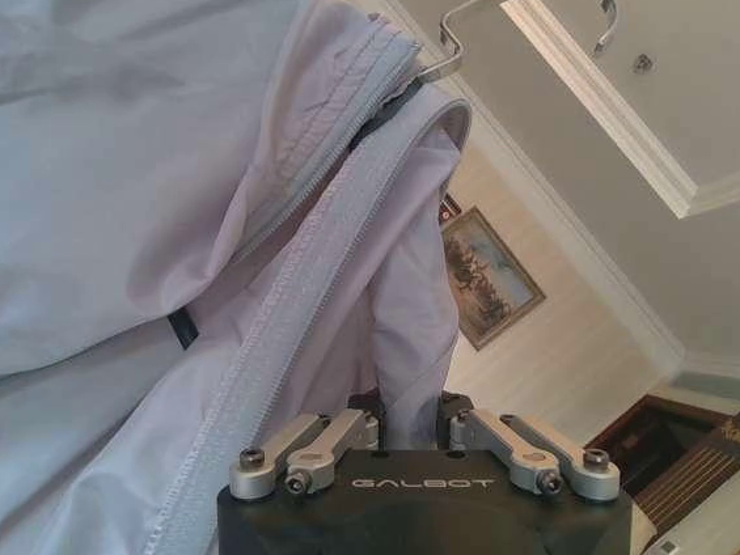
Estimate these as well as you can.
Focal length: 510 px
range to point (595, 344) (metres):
3.54
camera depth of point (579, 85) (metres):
2.64
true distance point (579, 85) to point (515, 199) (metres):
1.08
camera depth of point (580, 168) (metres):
3.10
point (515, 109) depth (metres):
3.30
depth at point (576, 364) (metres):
3.53
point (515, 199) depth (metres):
3.63
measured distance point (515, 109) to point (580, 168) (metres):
0.58
